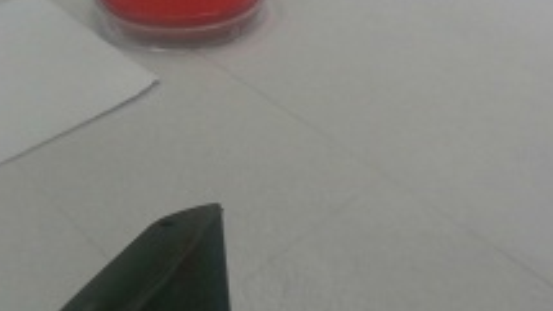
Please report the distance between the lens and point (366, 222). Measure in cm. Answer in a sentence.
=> Its depth is about 18.8 centimetres.
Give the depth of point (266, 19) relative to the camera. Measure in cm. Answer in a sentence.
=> It's roughly 29.2 centimetres from the lens.
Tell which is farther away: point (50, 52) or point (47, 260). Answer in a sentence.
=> Point (50, 52) is deeper.
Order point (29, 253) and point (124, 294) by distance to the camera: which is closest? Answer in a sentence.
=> Pretty sure it's point (124, 294).
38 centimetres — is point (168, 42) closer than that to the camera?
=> Yes.
